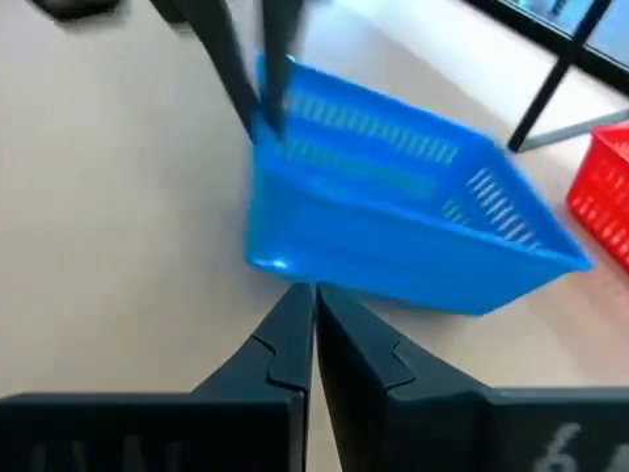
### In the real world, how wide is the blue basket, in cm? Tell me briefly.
13.7 cm or so.

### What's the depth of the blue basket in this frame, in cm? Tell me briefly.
Maybe 16.9 cm.

